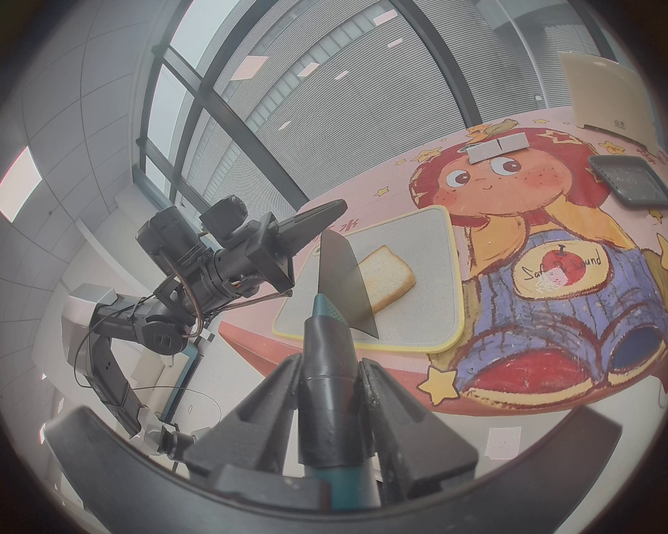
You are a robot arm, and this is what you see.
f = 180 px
Q1. If I drew a straight line from the surface at (474, 156) to the surface at (210, 267), how long would it be (millimetres)? Tell me briefly.
A1. Somewhere around 411 mm.

Q2. Is the surface at (450, 227) or is the surface at (474, 156) the farther one from the camera? Tell me briefly.
A2. The more distant is the surface at (474, 156).

Q3. From where the camera sits, does the bread located at (390, 272) lie nearer than the surface at (351, 238)?
A3. yes

Q4. Is the surface at (390, 310) more distant from the camera than 95 mm?
A4. yes

Q5. The surface at (432, 148) — depth (millimetres)? Tell me briefly.
A5. It's 372 mm away.

